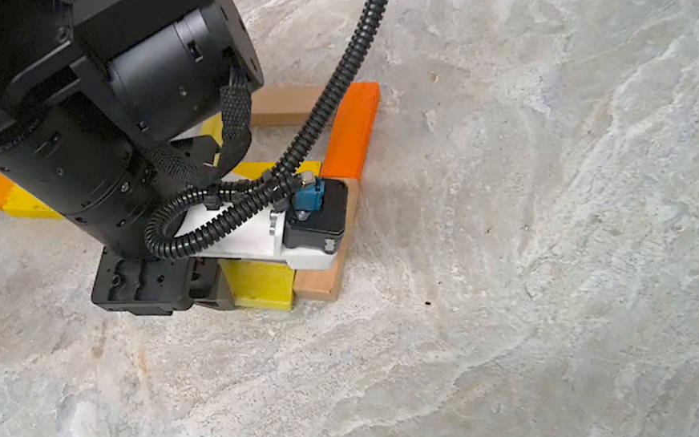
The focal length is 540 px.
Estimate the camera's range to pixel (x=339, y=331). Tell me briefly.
Approximately 367 mm.
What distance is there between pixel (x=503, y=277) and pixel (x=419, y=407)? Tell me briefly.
About 97 mm apart.
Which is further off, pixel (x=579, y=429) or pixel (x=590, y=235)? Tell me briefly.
Pixel (x=590, y=235) is the more distant one.
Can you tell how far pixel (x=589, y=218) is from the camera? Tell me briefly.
Roughly 381 mm.
